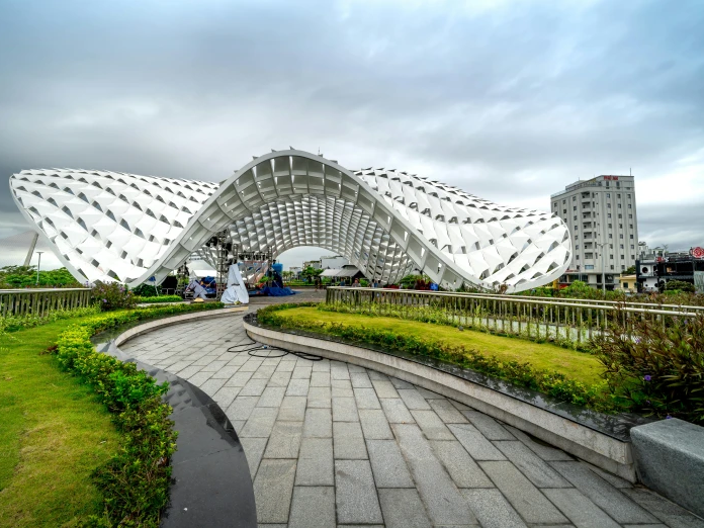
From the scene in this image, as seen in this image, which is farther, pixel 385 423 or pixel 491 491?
pixel 385 423

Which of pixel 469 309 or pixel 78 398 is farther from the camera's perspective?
pixel 469 309

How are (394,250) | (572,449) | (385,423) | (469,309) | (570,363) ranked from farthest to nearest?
(394,250)
(469,309)
(570,363)
(385,423)
(572,449)

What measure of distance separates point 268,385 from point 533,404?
418 centimetres

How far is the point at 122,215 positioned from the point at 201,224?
7.77 meters

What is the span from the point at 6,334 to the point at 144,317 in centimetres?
490

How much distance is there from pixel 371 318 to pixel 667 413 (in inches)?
307

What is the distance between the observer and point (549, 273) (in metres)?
21.8

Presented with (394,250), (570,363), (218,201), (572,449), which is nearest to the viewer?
(572,449)

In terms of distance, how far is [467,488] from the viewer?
314cm

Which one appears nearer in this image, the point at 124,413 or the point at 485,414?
the point at 124,413

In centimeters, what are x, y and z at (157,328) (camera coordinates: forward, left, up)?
(1224, 748, -245)

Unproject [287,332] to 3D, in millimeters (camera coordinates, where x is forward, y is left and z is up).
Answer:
(8817, 1752, -1839)

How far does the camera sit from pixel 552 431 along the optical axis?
3.92 metres

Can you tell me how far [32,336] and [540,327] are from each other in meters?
12.3

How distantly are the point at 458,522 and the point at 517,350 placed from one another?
186 inches

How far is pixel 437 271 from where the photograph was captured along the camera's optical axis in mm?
23322

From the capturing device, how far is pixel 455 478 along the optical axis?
3.28 metres

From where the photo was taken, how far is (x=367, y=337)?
7704 mm

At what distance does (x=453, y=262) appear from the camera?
70.8 feet

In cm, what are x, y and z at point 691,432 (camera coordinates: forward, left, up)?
(305, -298, -148)

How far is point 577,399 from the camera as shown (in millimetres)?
4010

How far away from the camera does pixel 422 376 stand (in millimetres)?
5942
